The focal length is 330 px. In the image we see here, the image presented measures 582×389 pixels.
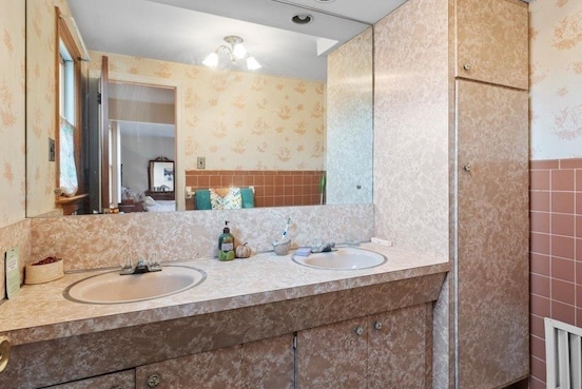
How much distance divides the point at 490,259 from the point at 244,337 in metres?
1.24

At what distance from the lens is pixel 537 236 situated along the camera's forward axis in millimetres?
1697

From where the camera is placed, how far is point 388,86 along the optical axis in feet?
6.11

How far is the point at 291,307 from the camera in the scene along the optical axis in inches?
49.1

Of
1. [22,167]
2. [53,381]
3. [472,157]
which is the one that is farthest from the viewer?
[472,157]

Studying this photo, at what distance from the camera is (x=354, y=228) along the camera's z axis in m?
1.98

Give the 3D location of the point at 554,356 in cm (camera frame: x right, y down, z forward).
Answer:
(130, 80, 161)

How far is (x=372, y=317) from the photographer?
1.46m

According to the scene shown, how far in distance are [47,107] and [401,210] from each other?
171cm

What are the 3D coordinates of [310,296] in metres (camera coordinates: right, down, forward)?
(0.08, 0.38, 1.26)

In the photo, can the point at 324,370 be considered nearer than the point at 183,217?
Yes

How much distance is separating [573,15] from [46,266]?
99.2 inches

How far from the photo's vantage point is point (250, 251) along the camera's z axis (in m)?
1.66

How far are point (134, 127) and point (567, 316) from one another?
226cm

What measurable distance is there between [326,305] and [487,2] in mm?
1614

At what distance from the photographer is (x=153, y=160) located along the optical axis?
162cm

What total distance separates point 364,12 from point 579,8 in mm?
1007

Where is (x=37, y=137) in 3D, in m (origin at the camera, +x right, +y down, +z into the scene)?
(-1.00, -0.23, 1.37)

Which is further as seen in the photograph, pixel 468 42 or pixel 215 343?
pixel 468 42

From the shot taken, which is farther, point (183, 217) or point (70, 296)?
point (183, 217)

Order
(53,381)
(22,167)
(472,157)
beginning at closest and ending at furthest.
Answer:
1. (53,381)
2. (22,167)
3. (472,157)

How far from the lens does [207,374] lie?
3.87 ft

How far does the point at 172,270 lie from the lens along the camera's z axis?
58.1 inches
